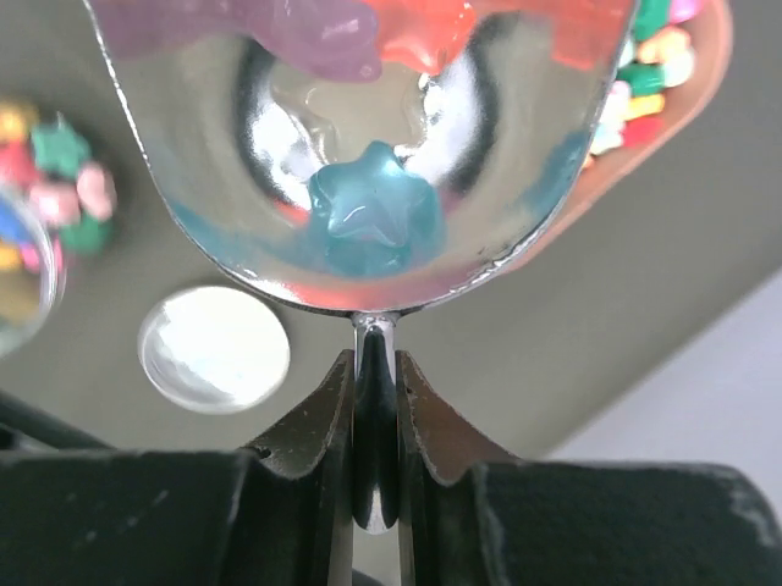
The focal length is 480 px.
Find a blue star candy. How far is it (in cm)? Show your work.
Location: (370, 214)
Opposite edges: (348, 163), (403, 270)
Apparent size = sqrt((403 - 348)^2 + (270 - 163)^2) = 120 px
Physical size ≈ 2.0 cm
Depth = focal length * physical size / apparent size = 480 * 2.0 / 120 = 8.0 cm
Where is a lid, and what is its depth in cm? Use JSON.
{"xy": [214, 348], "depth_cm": 30.2}
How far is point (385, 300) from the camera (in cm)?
7.8
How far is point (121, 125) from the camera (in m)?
0.239
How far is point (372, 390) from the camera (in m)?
0.106
